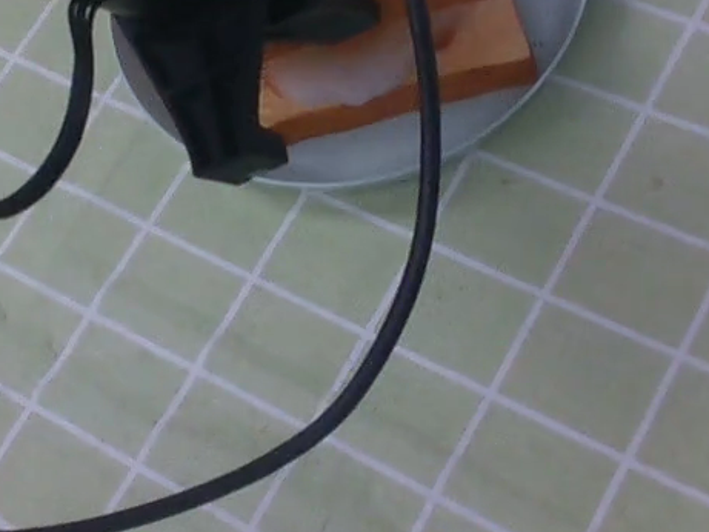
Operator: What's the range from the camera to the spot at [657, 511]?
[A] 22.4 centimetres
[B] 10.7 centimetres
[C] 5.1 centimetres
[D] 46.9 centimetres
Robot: [D] 46.9 centimetres
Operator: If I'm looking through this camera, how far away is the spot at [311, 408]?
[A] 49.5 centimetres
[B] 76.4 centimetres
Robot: [A] 49.5 centimetres
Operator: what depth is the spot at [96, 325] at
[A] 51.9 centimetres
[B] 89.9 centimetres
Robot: [A] 51.9 centimetres
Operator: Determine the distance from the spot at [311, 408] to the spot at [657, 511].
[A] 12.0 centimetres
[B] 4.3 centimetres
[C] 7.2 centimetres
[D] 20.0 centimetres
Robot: [A] 12.0 centimetres
